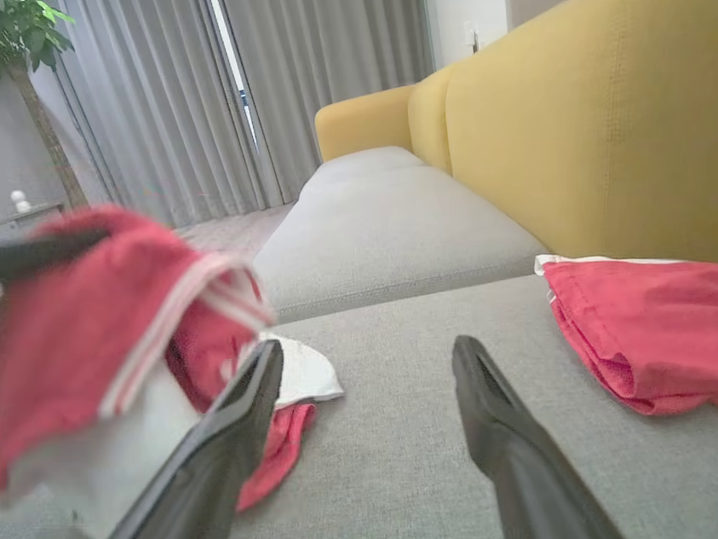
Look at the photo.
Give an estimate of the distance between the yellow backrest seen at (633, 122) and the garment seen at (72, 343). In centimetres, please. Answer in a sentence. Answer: distance from the yellow backrest seen at (633, 122) to the garment seen at (72, 343) is roughly 61.0 centimeters
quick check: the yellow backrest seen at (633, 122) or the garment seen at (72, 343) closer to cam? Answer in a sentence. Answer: The nearer to the camera, of the yellow backrest seen at (633, 122) and the garment seen at (72, 343), is the garment.
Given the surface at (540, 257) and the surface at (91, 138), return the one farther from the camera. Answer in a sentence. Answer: Of the two, the surface at (540, 257) and the surface at (91, 138), the farther is the surface at (91, 138).
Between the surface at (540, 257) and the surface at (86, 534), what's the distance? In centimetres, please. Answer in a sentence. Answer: The actual distance between the surface at (540, 257) and the surface at (86, 534) is close to 37.8 centimeters.
